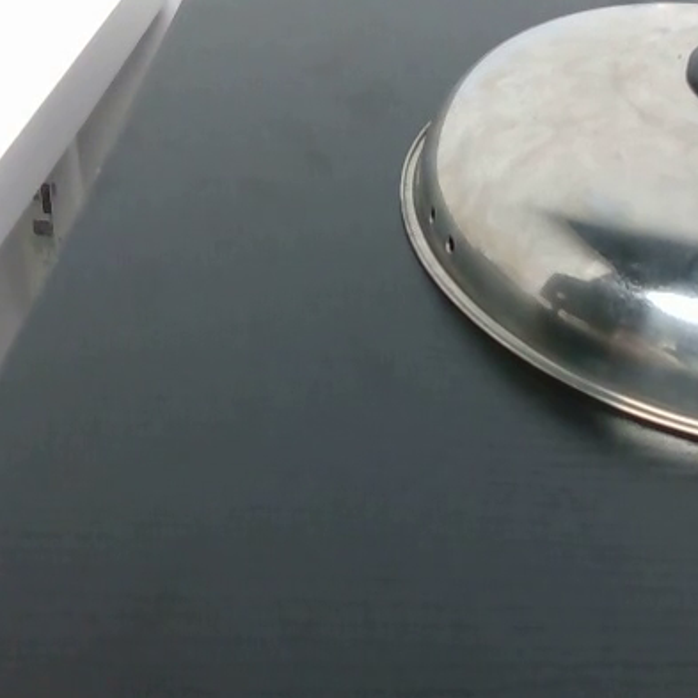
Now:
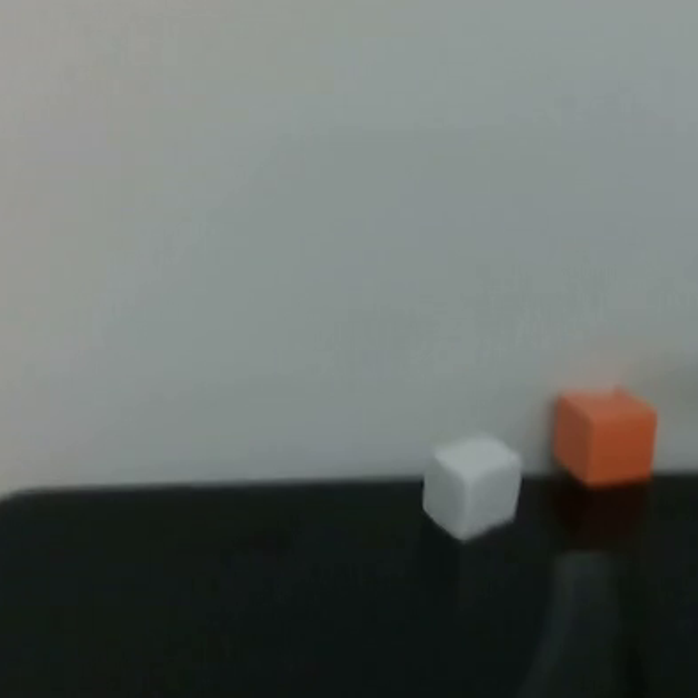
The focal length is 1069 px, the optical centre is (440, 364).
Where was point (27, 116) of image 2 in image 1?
out of view
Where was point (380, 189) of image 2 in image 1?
out of view
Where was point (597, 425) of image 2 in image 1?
out of view
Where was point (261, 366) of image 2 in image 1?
out of view
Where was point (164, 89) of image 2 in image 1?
out of view
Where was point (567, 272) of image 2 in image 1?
out of view
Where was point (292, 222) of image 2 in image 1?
out of view
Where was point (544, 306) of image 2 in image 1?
out of view
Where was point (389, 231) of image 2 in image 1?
out of view
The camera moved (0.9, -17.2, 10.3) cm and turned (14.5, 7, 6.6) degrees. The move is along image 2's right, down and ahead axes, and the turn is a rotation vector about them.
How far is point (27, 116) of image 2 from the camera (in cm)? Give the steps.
Same point in image 1: out of view, so can't triangulate
Depth by eye ~ 45.3 cm
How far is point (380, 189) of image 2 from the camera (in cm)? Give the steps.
Same point in image 1: out of view, so can't triangulate
Depth by eye ~ 48.6 cm
